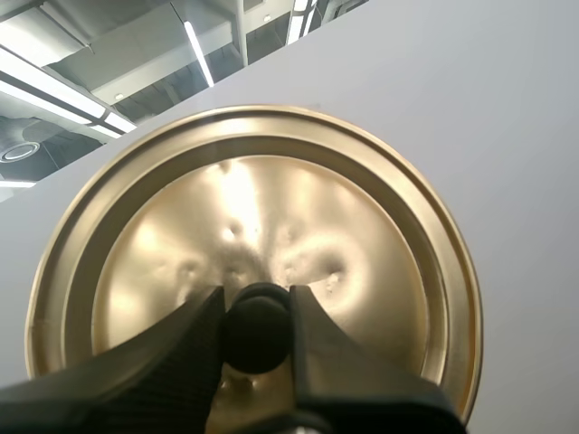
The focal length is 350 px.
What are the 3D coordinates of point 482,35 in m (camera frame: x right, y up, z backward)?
(0.236, 0.220, -0.436)

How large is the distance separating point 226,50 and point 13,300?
1674 millimetres

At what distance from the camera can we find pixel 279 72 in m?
0.42

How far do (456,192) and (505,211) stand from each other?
0.193ft

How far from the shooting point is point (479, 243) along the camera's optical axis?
0.39 metres

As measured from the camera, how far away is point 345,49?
432 millimetres

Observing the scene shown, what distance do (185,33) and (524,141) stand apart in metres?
1.58

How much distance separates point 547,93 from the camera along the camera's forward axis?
16.49 inches

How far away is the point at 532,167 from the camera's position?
1.321 ft

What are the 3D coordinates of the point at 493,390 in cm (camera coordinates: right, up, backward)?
(22.4, -20.0, -39.2)

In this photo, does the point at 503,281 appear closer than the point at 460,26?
Yes

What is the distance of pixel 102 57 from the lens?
5.074 feet

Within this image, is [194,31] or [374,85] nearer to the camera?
[374,85]

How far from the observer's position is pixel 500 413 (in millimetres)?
394

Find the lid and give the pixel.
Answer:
[363,227]

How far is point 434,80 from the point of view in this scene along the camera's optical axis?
425 mm

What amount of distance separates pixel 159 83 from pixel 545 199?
5.900ft
